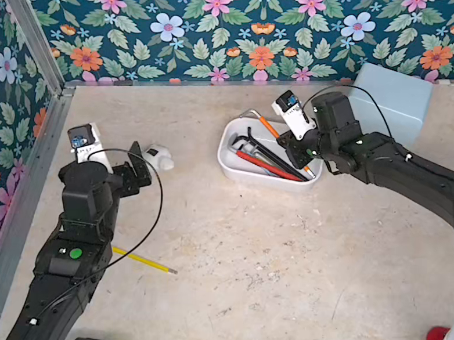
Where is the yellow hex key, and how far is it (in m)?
(165, 268), 0.895 m
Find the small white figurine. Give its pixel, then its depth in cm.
(158, 155), 102.8 cm
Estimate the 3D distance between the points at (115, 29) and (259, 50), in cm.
39.0
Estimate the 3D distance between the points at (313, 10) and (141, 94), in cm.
53.1
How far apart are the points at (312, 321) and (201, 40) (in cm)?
73.5
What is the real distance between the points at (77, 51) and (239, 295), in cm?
77.0
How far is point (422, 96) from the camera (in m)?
0.992
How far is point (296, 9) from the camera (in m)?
1.082
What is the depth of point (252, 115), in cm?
94.6
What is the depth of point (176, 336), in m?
0.813
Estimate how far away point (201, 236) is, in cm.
94.0
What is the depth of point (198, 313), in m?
0.836
